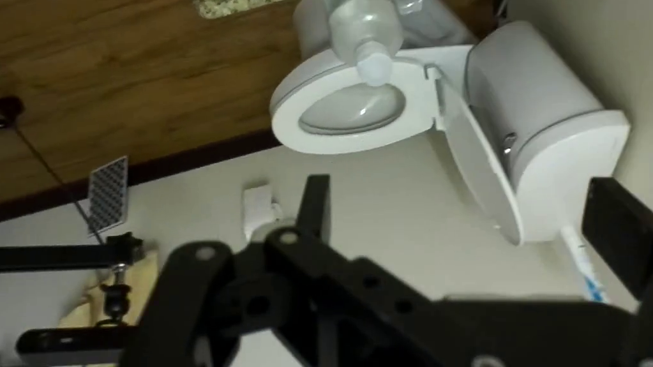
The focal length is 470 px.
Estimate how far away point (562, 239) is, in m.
1.146
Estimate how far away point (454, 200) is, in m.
1.511
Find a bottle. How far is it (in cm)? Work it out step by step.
Location: (360, 8)
Edge pixels: (328, 14), (393, 2)
Size in pixels = sqrt((393 - 328)**2 + (14 - 2)**2) = 66 px
Actual size ~ 5.1 cm
Distance = focal length * actual size / size in pixels = 470 * 5.1 / 66 = 36.3 cm
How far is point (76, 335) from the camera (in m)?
0.502
